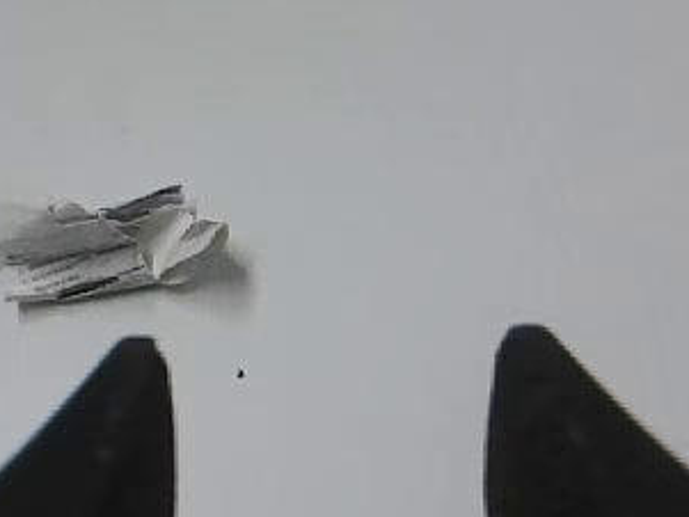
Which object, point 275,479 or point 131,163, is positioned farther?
point 131,163

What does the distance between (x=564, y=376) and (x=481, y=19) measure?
0.379m

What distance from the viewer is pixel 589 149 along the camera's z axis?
1.399ft

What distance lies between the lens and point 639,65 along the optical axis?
0.450 metres

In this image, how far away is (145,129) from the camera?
0.438 m

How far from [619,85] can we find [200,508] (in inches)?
9.09

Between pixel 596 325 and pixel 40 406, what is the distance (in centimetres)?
18.7

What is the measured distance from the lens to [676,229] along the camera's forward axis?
40.5 cm

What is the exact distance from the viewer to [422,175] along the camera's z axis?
421 millimetres

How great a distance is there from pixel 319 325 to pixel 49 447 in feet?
0.959

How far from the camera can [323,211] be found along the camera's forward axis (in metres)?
0.413

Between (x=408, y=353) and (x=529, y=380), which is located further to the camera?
(x=408, y=353)

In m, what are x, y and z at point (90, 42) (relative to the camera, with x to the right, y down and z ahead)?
(-0.106, -0.091, 0.466)

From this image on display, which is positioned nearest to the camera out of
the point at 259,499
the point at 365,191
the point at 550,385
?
the point at 550,385

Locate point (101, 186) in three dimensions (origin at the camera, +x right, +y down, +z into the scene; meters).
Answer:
(-0.091, -0.027, 0.423)

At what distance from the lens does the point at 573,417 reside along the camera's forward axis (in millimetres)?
99

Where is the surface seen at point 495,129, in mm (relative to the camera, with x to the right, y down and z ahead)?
(59, -50, 434)

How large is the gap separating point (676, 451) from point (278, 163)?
0.175m

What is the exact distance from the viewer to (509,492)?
11.2 cm

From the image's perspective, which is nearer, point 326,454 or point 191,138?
point 326,454

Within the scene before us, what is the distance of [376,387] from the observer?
372 mm

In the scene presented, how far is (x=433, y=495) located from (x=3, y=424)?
5.52 inches

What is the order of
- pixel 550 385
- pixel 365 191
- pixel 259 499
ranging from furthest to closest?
pixel 365 191
pixel 259 499
pixel 550 385
